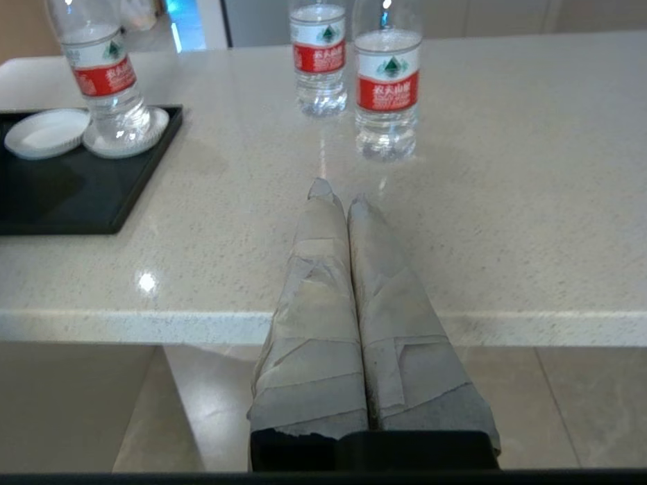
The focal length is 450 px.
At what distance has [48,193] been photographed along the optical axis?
1.465 ft

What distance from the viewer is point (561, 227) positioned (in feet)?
1.305

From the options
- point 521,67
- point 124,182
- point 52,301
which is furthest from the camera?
point 521,67

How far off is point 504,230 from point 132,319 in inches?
12.63

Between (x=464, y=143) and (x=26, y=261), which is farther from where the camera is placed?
(x=464, y=143)

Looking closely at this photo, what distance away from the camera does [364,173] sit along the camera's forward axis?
1.545 ft

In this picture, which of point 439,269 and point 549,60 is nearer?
point 439,269

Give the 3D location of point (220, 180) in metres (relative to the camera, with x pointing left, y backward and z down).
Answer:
(0.108, -0.464, -0.065)

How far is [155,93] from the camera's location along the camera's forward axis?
625 millimetres

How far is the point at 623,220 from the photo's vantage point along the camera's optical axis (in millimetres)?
401

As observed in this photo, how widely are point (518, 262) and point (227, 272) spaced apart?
239 mm

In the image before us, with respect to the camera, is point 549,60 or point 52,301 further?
point 549,60

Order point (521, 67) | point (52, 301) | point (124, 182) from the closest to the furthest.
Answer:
point (52, 301) → point (124, 182) → point (521, 67)

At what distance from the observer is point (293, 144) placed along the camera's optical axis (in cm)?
51.5

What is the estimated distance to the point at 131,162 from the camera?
1.614 ft

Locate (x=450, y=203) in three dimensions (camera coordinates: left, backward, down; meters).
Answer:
(-0.120, -0.430, -0.037)

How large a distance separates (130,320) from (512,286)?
0.979 feet

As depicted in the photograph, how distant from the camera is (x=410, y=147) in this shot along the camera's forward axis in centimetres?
49.2

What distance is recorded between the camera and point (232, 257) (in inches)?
14.92

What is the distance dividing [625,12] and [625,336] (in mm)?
1502

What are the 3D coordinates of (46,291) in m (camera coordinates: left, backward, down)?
(0.223, -0.351, 0.039)

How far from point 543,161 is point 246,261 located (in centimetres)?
32.4

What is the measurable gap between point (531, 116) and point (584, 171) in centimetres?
11.8
